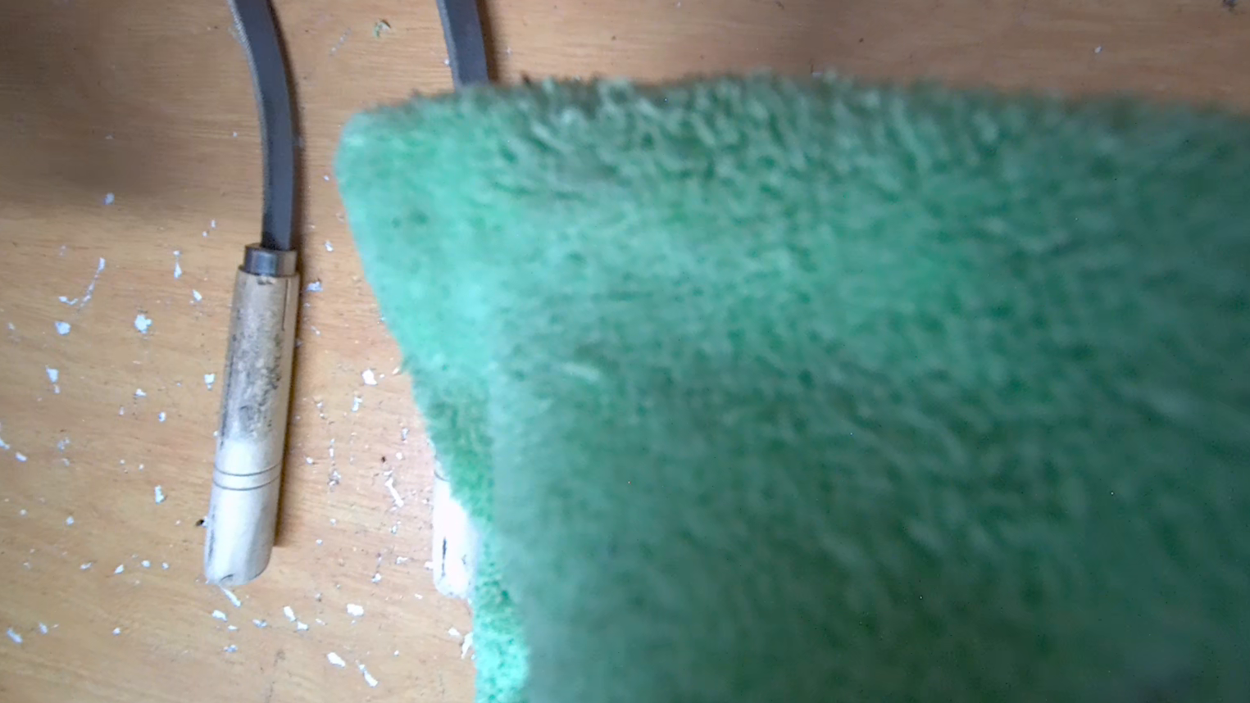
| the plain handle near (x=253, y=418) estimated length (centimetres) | 13 |
